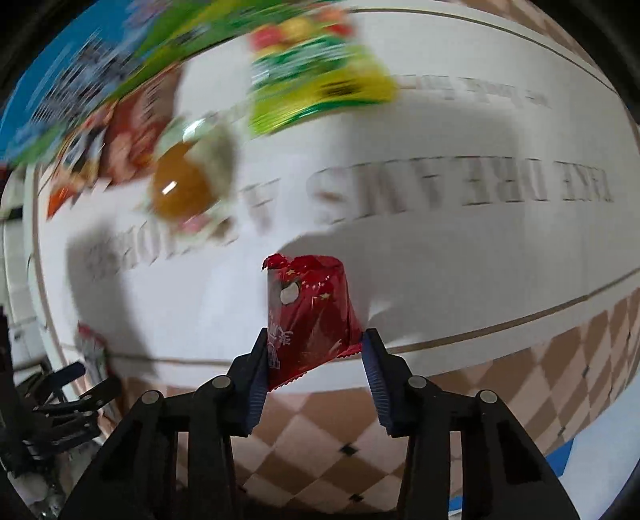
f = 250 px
From this vantage point, how far off is the brown-red snack bag at pixel 135,128?
Options: 11.9 cm | 7.5 cm
11.9 cm

Say which is more distant from the camera: pixel 183,303 or the small red foil snack packet at pixel 312,315.
Options: pixel 183,303 | the small red foil snack packet at pixel 312,315
pixel 183,303

Quick sanity check: the jelly cup at pixel 184,187 more than 24 cm out from the camera?
Options: Yes | No
No

How far is pixel 514,227 from me, looking through this camera?
Options: 16.7 cm | 10.5 cm
10.5 cm

What's the distance from my viewpoint to pixel 322,294?
Options: 33.9 cm | 18.4 cm | 10.0 cm | 5.5 cm
10.0 cm

For this image, determine the depth of pixel 158,273.
Options: 13.5 cm | 21.0 cm
13.5 cm

